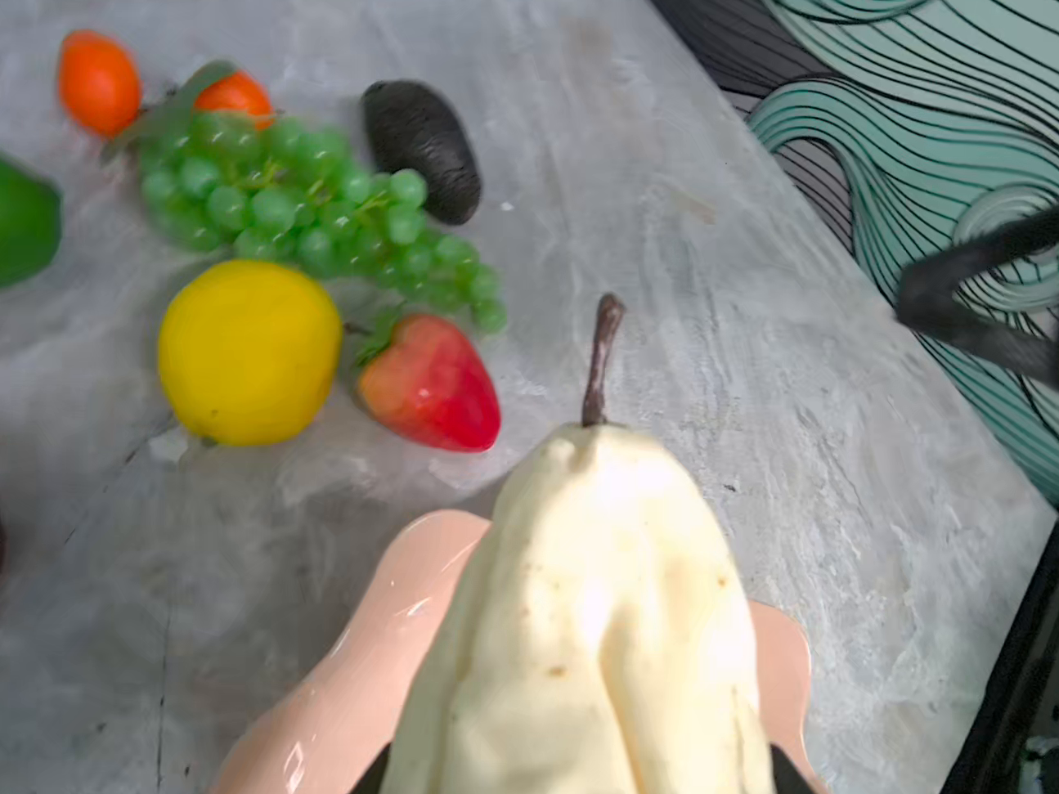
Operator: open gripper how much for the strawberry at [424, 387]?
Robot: Best guess: 2.7 inches.
